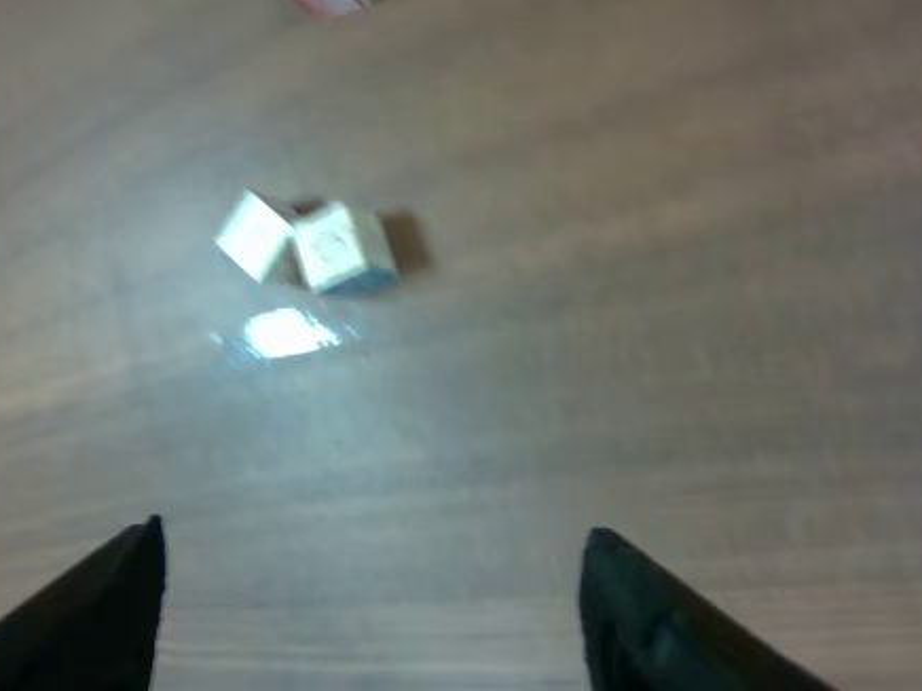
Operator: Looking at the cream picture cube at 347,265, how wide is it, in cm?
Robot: Approximately 4.1 centimeters.
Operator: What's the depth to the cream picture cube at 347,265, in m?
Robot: Approximately 0.286 meters.
